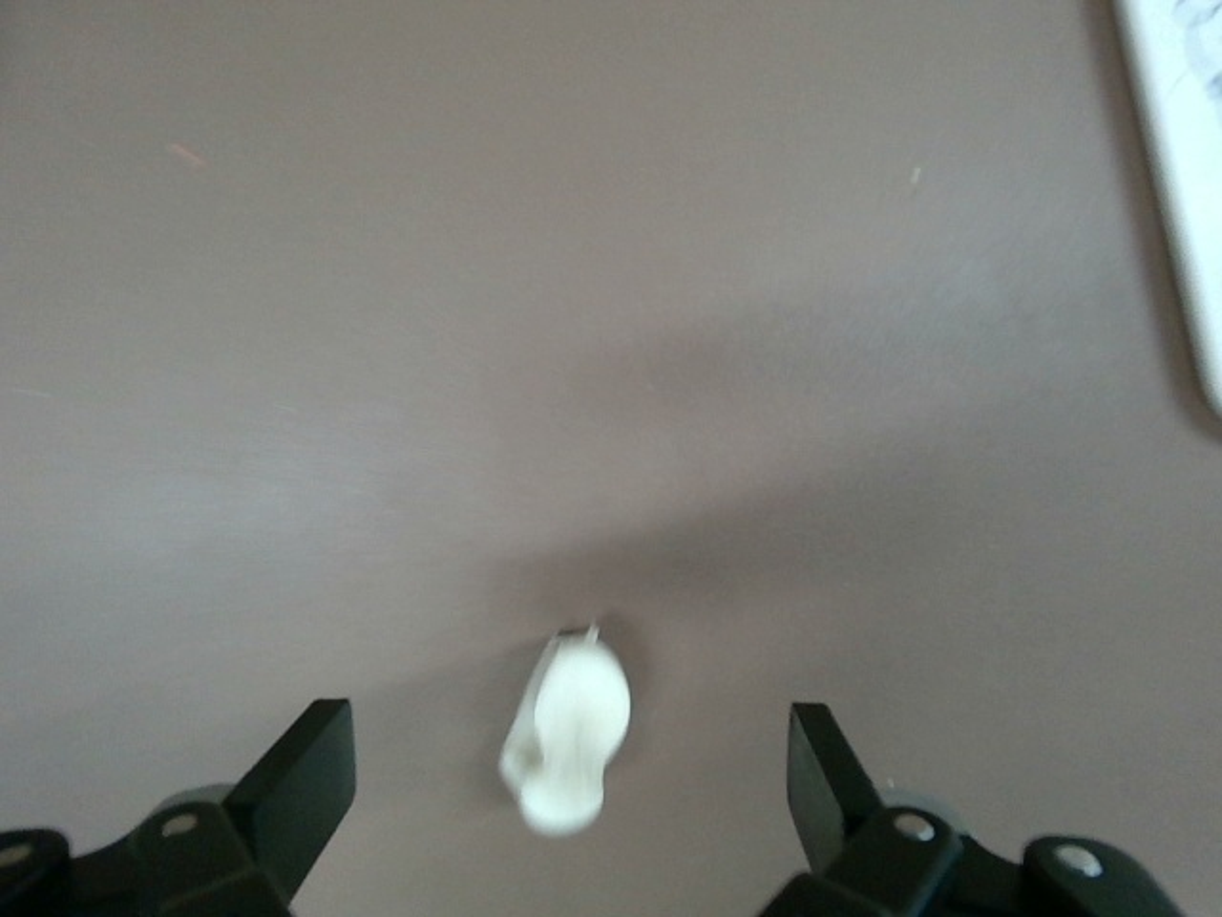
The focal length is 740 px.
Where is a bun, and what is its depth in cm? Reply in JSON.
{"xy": [568, 736], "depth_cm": 26.4}
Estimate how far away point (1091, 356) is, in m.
0.299
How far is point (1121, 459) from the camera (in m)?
0.302
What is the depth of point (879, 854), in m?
0.098
